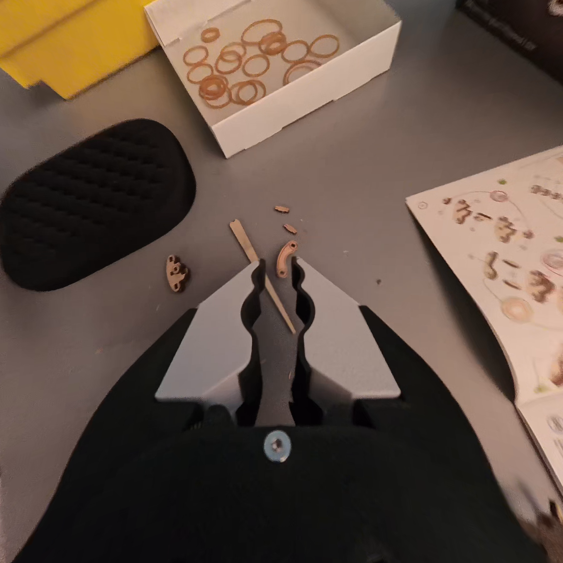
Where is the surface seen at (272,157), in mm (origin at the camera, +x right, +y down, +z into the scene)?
(-8, -110, 209)

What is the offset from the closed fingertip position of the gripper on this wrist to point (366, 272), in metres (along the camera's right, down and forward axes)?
(0.063, 0.007, 0.018)

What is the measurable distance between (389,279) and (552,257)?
3.61 inches

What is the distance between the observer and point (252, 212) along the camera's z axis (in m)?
0.198

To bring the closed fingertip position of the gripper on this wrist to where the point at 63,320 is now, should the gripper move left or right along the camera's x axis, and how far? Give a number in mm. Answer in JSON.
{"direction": "left", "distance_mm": 183}

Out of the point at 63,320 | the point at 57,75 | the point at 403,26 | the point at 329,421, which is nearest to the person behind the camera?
the point at 329,421

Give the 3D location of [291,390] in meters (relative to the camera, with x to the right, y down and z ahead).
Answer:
(0.007, 0.073, 0.159)

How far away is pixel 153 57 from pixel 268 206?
0.244 m

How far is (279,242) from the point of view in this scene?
0.188 meters

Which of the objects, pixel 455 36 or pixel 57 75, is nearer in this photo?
pixel 455 36

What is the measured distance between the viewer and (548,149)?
0.567 ft

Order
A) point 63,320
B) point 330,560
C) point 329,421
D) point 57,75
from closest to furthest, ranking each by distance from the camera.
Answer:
1. point 330,560
2. point 329,421
3. point 63,320
4. point 57,75

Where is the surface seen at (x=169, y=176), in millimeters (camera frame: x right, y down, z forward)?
(-94, -88, 199)

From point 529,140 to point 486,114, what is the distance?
37mm

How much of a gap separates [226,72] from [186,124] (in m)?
0.068

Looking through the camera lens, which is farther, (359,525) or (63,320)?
(63,320)

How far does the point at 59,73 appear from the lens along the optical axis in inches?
9.70

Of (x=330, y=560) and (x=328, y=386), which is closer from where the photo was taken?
(x=330, y=560)

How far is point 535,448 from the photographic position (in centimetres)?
13.2

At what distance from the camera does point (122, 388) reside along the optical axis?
6.6 cm

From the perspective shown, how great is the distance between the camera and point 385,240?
0.175 meters

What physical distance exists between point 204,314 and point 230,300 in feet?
0.040

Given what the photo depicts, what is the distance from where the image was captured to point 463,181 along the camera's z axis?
0.578ft

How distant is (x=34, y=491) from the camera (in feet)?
0.548

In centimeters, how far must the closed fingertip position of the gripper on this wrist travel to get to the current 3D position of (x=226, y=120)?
12.3

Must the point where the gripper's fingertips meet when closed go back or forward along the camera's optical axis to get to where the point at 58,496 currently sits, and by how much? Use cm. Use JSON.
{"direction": "back", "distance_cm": 10.7}

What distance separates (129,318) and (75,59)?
0.279 meters
